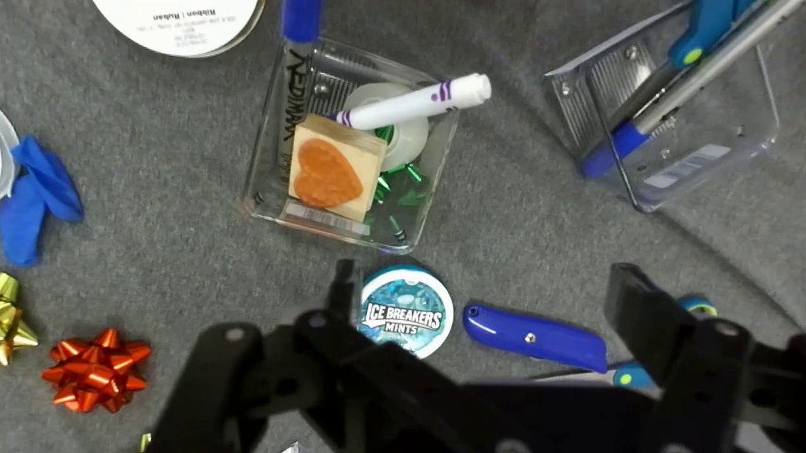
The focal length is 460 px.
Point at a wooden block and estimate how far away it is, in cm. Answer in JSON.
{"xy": [337, 159], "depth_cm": 26.0}
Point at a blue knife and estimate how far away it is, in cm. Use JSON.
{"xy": [530, 335], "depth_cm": 37.3}
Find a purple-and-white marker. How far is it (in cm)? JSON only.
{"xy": [460, 93], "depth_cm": 23.1}
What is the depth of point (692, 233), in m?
0.38
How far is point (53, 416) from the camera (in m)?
0.35
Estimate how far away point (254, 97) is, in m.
0.31
